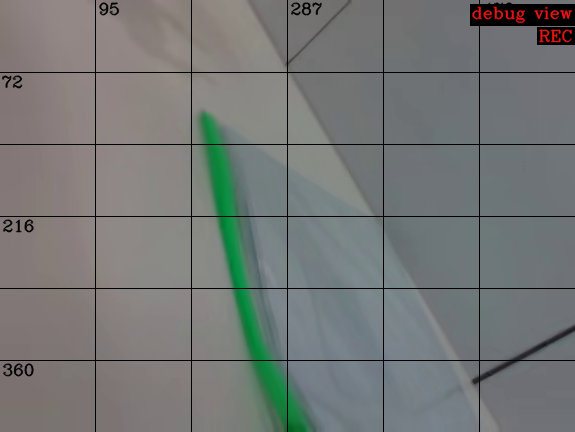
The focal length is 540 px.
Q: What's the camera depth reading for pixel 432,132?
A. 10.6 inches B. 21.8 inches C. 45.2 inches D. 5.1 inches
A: B
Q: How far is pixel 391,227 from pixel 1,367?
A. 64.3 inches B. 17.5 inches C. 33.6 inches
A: B
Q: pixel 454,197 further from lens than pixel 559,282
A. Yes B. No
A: A
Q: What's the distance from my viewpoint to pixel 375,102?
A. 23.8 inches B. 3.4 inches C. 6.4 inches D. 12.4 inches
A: A
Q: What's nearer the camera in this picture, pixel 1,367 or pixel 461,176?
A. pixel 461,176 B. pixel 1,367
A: B
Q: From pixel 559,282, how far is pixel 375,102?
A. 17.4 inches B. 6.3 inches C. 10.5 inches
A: C
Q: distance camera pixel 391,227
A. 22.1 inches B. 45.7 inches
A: A
